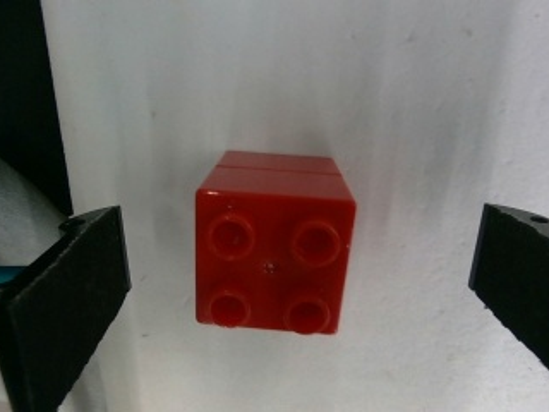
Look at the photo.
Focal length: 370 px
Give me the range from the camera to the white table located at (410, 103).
10.4cm.
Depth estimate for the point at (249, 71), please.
10.1cm.
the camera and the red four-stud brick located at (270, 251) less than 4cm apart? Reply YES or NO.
NO.
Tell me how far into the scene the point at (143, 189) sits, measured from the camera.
11.1cm.
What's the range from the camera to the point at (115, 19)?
9.6cm.
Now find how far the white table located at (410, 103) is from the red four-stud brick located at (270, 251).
6.1cm.
